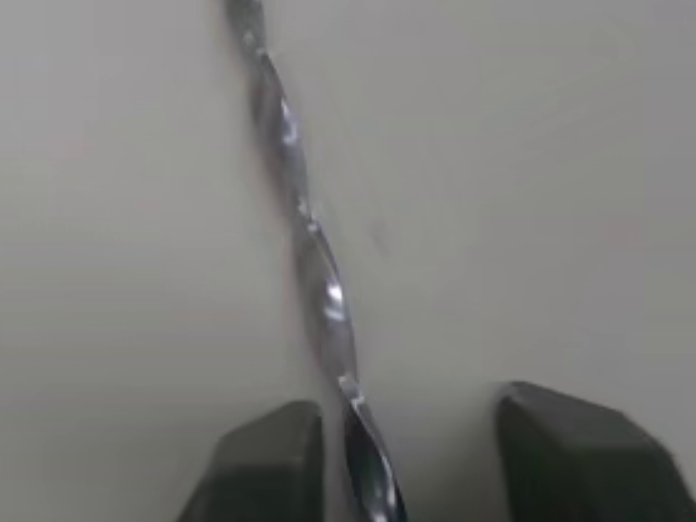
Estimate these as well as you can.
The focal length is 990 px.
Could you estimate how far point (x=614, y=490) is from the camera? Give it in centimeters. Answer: 7.1 cm from the camera.
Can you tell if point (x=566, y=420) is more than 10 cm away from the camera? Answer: No
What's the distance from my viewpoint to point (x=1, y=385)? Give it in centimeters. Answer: The camera is 9.7 cm from point (x=1, y=385).
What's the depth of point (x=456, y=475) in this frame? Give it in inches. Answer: It's 3.7 in away.
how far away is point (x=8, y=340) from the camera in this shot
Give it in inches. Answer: The depth is 3.9 in.
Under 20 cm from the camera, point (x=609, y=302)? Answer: Yes
